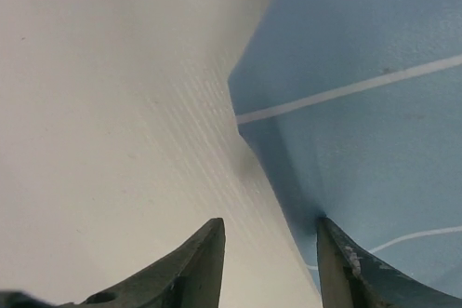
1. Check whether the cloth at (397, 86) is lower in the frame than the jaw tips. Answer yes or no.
No
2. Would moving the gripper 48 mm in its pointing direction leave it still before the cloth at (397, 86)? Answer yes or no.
No
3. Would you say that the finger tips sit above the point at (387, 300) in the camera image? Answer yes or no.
Yes
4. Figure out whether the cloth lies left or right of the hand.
right
